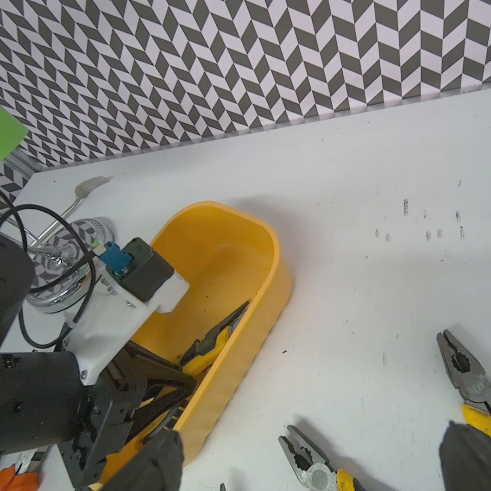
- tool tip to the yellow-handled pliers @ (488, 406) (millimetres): 202
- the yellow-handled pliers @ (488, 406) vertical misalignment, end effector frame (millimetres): 103 down
